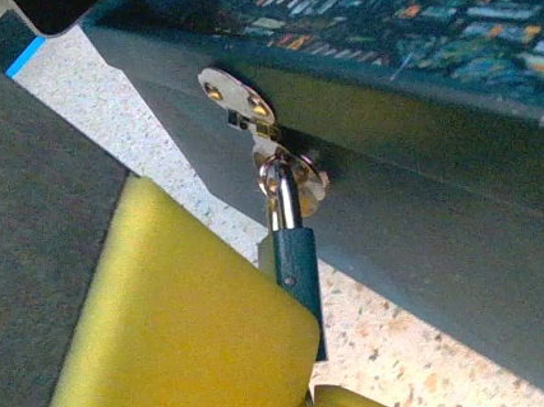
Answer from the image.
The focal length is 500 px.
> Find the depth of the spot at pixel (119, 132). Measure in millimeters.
327 mm
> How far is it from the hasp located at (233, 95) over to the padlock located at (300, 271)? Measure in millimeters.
42 mm
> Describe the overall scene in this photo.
A dark box with a painted-looking top has a shiny metal latch on its front, with a padlock hanging from it. Yellow gripper fingers are close to the lock. A pale speckled surface and a dark grey panel are also visible.
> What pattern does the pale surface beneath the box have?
Small multicoloured speckles
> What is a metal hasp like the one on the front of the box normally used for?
It is used to fasten a lid or door shut, often with a lock through it.
